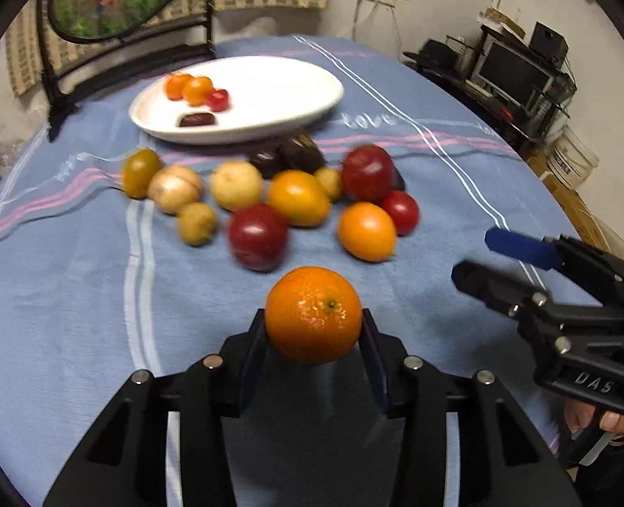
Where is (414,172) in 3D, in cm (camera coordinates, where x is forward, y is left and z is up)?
(22.0, -9.9, 7.8)

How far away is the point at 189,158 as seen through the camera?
7.75 inches

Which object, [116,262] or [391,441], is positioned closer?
[391,441]

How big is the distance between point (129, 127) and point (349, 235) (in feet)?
0.981

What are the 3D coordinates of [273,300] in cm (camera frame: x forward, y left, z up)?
(10.4, 1.6, -2.0)

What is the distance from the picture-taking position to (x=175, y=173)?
0.155 meters

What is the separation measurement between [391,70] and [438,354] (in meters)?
0.493

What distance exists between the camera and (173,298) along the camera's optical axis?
13.4cm

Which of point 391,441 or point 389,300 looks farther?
point 389,300

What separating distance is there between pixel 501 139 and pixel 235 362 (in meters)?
0.494

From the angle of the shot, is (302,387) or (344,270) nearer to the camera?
(302,387)

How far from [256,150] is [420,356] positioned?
0.185 m

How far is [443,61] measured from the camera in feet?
2.655

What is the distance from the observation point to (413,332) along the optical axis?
139 mm

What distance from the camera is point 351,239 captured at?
0.151 meters

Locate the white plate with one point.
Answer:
[303, 109]

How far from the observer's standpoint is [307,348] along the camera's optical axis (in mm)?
95

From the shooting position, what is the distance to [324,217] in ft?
0.532
